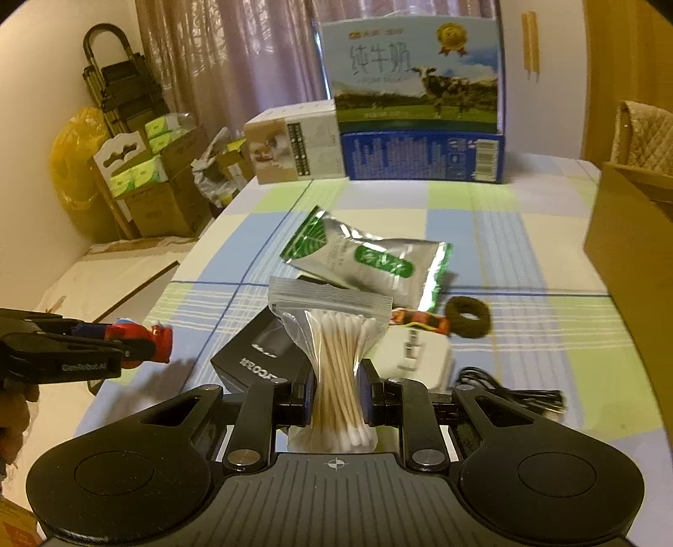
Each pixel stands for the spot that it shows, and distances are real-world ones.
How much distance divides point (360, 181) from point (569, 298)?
0.394 m

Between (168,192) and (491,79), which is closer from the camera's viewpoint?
(491,79)

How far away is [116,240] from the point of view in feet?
4.044

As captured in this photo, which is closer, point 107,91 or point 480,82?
point 480,82

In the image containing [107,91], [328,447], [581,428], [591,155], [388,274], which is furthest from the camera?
[107,91]

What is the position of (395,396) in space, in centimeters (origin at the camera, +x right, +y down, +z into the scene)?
(1.9, 3.3, 9.4)

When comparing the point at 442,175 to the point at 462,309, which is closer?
the point at 462,309

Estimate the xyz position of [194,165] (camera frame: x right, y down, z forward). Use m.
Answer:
(-0.527, -0.464, 1.017)

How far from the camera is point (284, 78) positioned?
4.195ft

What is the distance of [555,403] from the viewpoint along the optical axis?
178 mm

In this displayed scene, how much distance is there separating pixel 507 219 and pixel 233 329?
389 millimetres

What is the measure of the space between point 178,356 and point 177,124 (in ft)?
4.266

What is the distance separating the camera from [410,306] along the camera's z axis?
29.4 cm

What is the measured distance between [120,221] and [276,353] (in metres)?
1.321

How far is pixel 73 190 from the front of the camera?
3.279 feet

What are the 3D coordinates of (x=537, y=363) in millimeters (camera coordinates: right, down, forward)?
(177, 64, 232)

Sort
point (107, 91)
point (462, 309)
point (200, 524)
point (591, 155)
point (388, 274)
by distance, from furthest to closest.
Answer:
1. point (107, 91)
2. point (591, 155)
3. point (388, 274)
4. point (462, 309)
5. point (200, 524)

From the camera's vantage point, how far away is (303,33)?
3.533 ft

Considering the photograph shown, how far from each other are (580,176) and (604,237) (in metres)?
0.330

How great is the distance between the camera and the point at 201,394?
0.084m

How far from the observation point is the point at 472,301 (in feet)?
0.933

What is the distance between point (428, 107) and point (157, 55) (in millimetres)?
1823

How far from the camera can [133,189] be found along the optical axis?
93.9 centimetres
